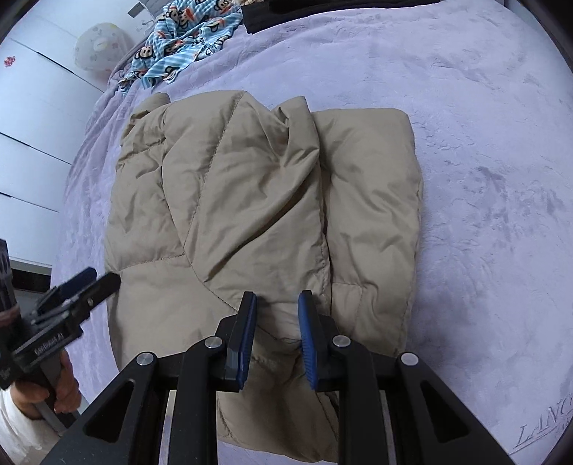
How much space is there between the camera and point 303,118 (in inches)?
5.38

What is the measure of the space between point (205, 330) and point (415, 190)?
152 mm

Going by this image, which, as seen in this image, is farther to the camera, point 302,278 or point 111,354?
point 111,354

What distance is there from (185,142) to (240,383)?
0.150m

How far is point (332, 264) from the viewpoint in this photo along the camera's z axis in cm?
13.8

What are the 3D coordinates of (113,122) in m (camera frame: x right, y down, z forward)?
(-0.515, -0.340, 0.482)

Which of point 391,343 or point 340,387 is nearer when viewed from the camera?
point 340,387

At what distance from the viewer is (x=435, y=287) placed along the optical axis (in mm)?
137

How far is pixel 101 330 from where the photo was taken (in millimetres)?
277

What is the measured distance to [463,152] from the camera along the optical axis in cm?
14.3

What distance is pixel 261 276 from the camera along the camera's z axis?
0.421 ft

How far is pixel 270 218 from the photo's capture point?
12.8cm

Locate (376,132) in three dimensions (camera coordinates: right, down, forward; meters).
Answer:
(0.056, -0.062, 0.124)

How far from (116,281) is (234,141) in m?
0.156

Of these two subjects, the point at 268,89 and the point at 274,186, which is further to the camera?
the point at 268,89

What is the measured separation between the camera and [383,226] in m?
0.116

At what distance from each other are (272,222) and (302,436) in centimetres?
12.9

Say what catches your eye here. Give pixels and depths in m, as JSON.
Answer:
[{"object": "jacket", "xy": [268, 211], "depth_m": 0.127}]
